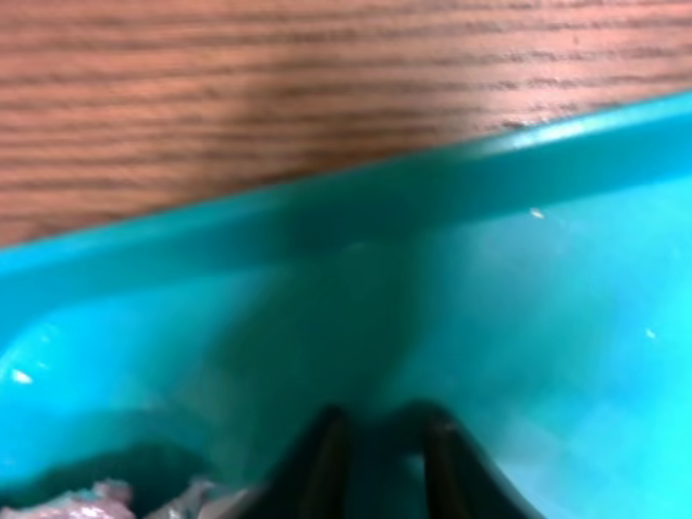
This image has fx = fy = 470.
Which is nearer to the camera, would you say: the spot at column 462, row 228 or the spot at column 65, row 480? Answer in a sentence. The spot at column 462, row 228 sits closer.
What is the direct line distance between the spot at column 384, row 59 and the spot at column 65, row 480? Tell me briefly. Around 11.2 centimetres, point to point.
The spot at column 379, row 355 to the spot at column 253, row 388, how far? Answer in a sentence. It comes to 2.8 centimetres.
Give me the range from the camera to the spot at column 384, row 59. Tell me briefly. Depth: 8.9 centimetres.
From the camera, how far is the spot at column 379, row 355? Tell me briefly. Approximately 9.2 centimetres.
